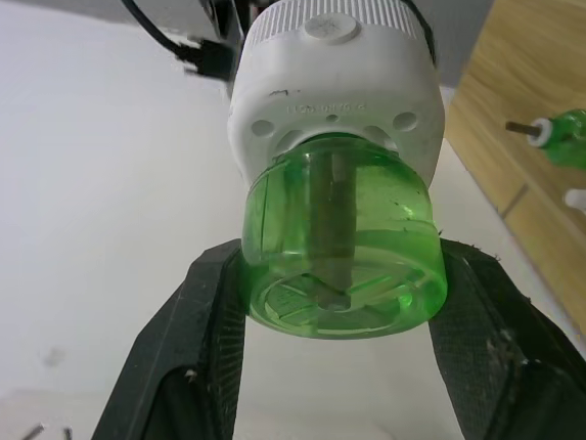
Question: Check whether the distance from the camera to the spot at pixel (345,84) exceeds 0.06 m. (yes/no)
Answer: Yes.

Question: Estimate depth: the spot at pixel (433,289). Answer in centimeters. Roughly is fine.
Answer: About 8 cm.

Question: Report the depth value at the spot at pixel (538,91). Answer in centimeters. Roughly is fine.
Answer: About 39 cm.

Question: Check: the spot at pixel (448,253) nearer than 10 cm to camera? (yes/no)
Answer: Yes.

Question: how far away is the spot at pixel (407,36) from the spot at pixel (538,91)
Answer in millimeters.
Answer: About 372 mm.

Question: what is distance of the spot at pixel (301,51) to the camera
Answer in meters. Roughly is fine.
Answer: About 0.09 m.

